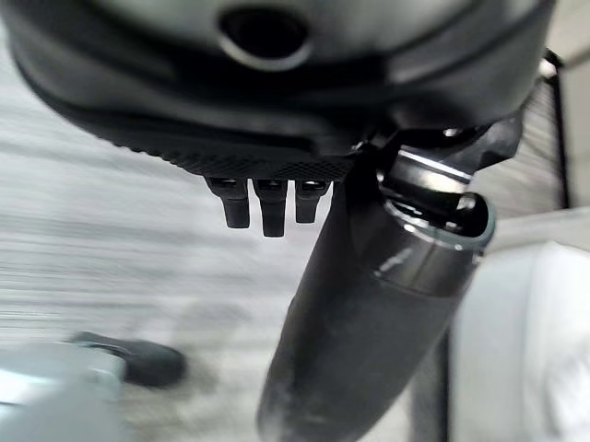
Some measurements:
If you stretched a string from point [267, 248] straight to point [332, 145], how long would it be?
53.6 centimetres
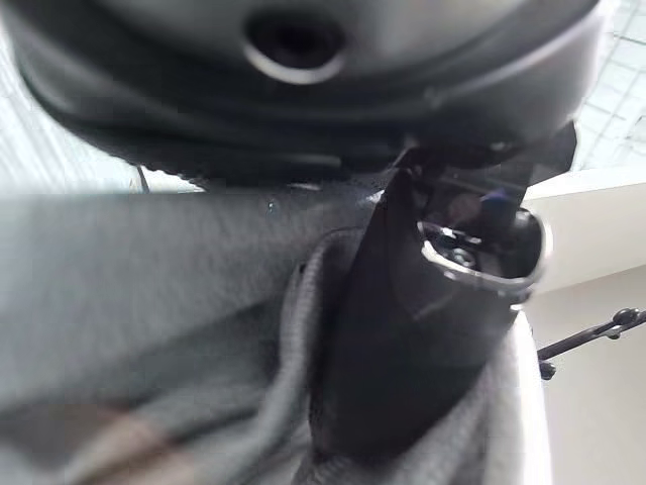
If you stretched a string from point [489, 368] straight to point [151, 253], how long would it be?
9.8 centimetres
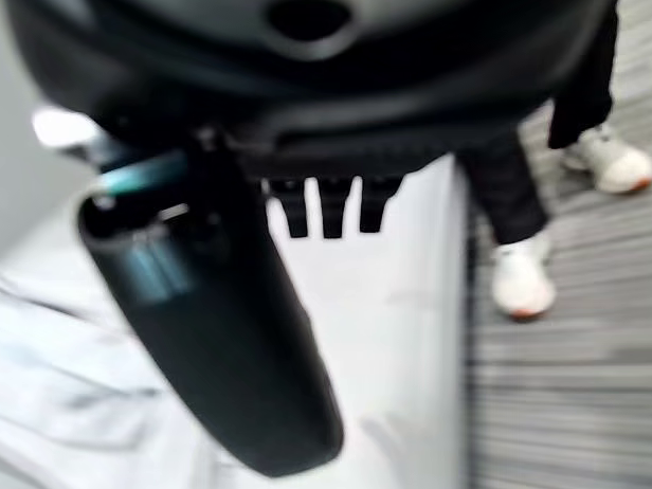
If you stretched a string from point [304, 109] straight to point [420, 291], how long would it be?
36.2 centimetres
